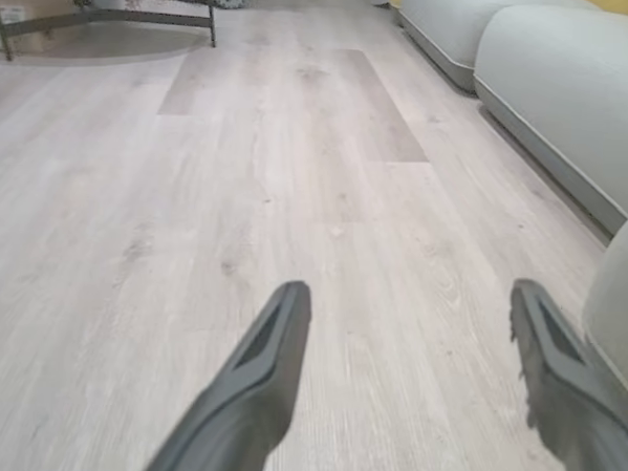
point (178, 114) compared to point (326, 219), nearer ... point (326, 219)
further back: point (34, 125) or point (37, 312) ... point (34, 125)
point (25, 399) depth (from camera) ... 746 mm
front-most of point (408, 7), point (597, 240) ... point (597, 240)
